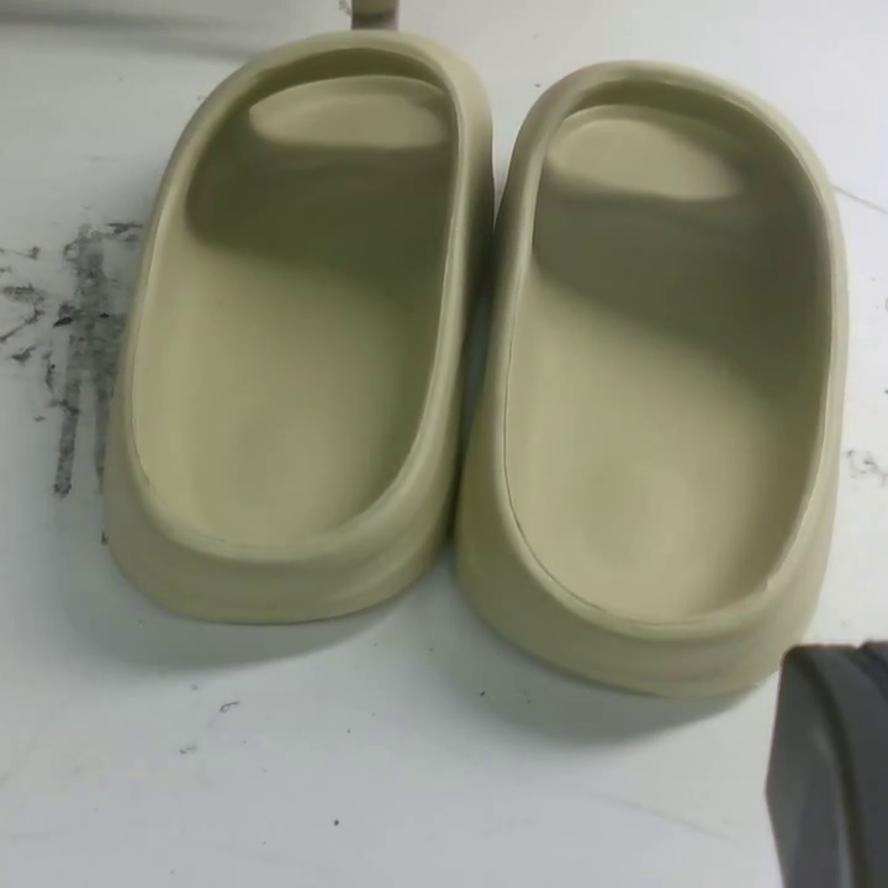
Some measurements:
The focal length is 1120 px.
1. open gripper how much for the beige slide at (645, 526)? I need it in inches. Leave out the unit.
3.5
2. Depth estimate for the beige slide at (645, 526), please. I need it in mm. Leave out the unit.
274
